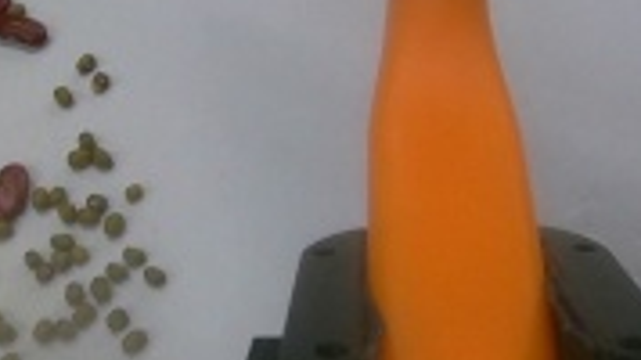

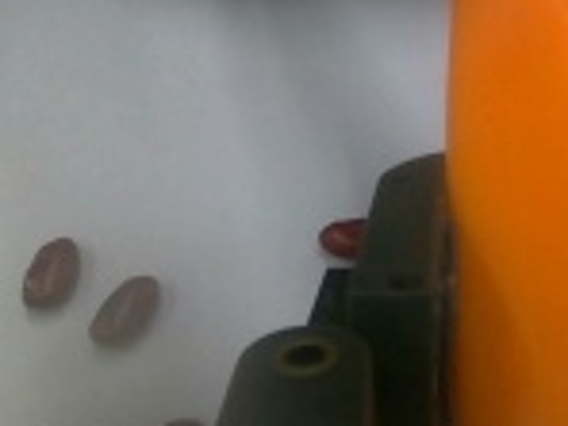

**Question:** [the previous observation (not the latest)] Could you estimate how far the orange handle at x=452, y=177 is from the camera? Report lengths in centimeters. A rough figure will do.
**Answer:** 8cm

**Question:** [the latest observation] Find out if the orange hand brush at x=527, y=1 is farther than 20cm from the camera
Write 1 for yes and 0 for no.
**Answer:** 0

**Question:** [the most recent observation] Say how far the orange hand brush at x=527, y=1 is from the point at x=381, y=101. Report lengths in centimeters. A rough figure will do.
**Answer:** 10cm

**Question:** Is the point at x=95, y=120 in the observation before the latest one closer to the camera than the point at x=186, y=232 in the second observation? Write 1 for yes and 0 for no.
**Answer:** 0

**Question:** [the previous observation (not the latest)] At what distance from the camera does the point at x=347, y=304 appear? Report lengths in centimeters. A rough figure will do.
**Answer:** 8cm

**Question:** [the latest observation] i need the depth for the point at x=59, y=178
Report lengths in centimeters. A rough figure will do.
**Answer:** 19cm

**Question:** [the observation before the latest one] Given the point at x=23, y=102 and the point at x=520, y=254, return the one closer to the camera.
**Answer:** The point at x=520, y=254

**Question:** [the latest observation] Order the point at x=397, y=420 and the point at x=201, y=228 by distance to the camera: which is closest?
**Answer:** The point at x=397, y=420

